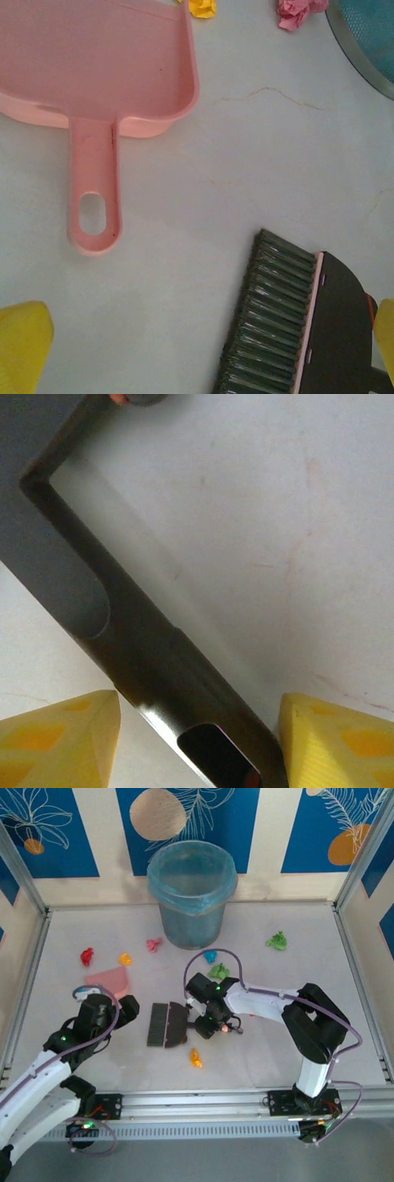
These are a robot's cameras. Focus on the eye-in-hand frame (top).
Question: Relative to the gripper's current aim, how far over and up or down is the pink dustpan at pixel <84, 66> (centimeters)? A rough figure will do. Spell it out.
Answer: Left nine centimetres and up six centimetres

Question: how far forward must the claw go to be level with the pink dustpan at pixel <84, 66>
In centimeters, please. A rough figure will do. Spell it out.
Answer: Sixteen centimetres

